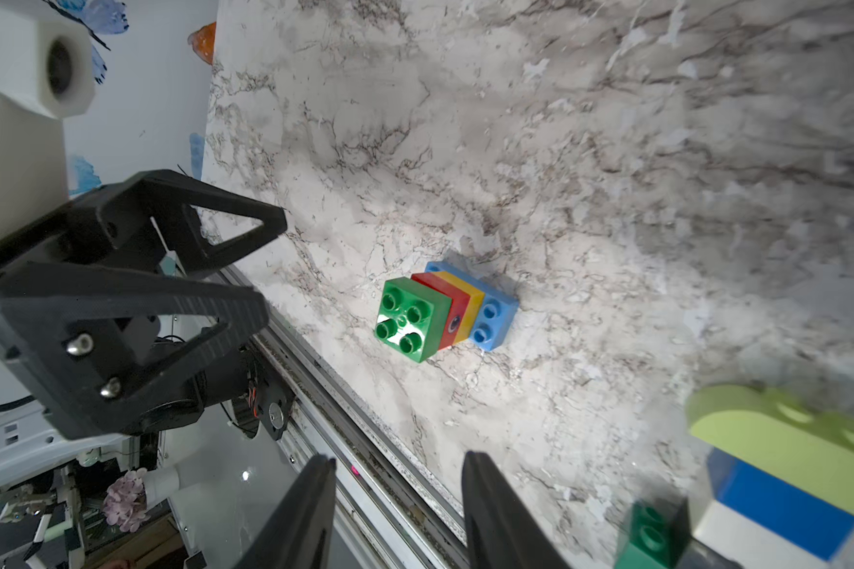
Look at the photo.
need to line up on the green brick near (414, 306), how much each way

11 mm to the right, 7 mm up

What forward distance along the tool axis separates the fingertips from the green brick near (414, 306)?

about 81 mm

How far should I advance the hand so its fingertips are level with the blue brick near (499, 308)?

about 112 mm

The blue brick near (499, 308) sideways from the fingers: how far?

66 mm to the right

